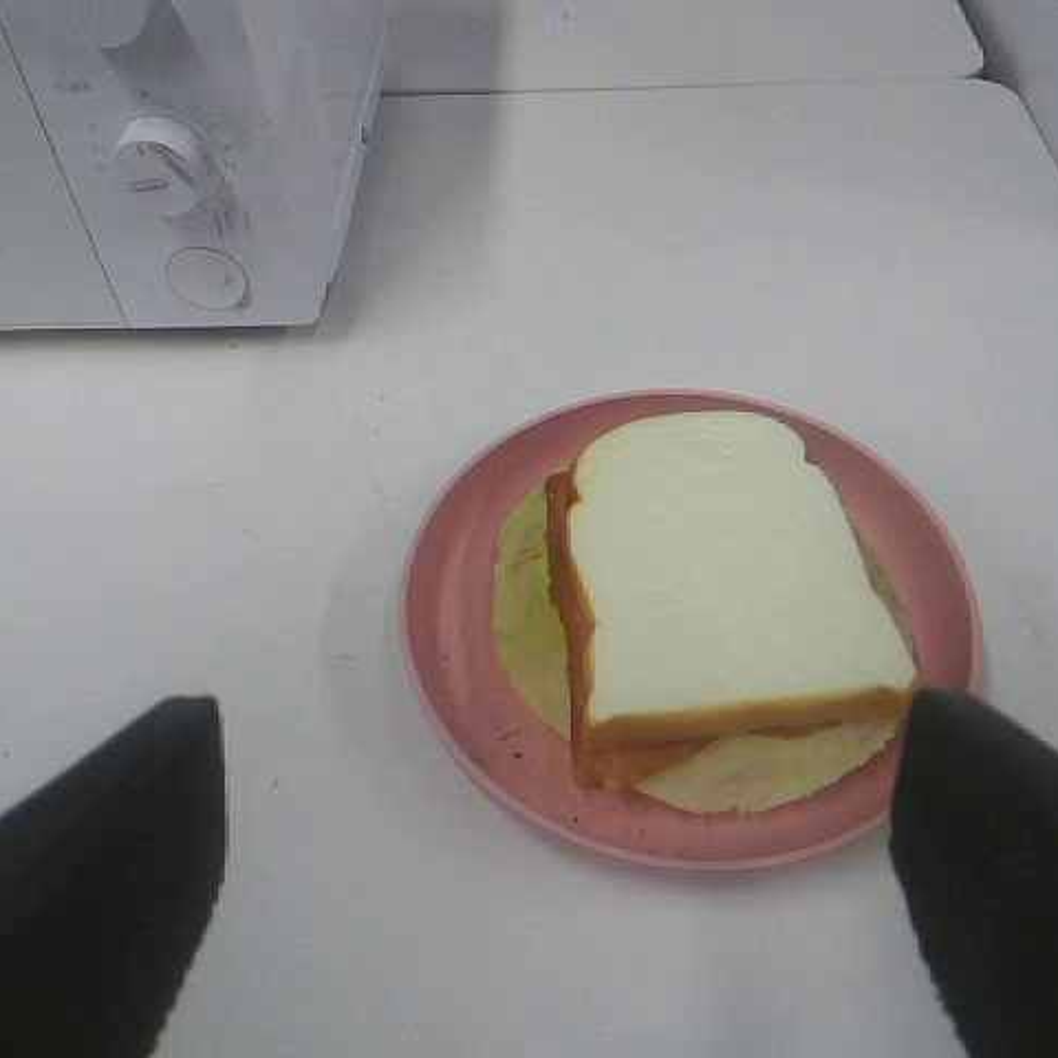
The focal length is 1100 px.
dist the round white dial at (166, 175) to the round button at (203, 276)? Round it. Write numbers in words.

Seven centimetres.

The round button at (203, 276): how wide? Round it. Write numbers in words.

Four centimetres.

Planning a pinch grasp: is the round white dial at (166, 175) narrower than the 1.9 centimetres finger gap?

Nope.

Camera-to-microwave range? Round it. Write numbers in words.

Forty-six centimetres.

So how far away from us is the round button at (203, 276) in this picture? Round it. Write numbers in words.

Fifty-one centimetres.

